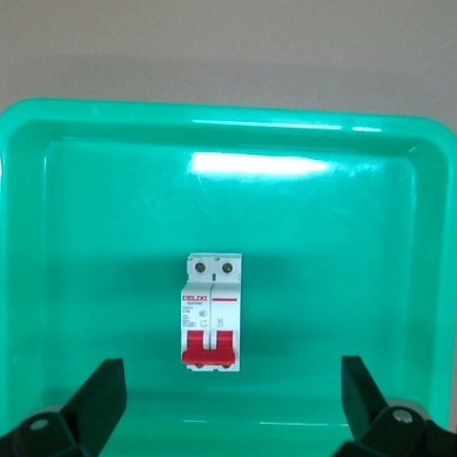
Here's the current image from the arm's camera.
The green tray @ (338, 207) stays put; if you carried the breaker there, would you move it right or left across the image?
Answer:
Right.
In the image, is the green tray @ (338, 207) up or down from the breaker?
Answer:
Up.
